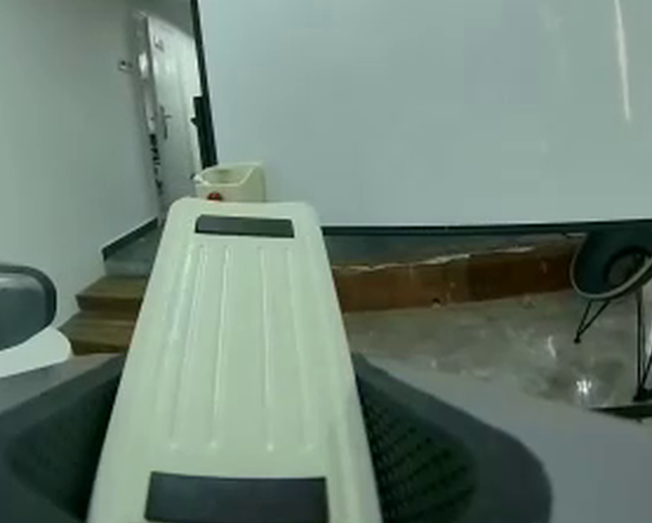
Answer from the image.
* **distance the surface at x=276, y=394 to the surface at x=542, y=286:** 2.4 m.
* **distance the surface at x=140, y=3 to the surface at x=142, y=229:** 2.3 m.
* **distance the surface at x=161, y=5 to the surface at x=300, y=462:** 4.3 m.
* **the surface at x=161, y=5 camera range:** 2.9 m.
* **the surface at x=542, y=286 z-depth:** 2.1 m.
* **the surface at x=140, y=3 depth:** 2.5 m.
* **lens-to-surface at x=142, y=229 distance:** 3.0 m.
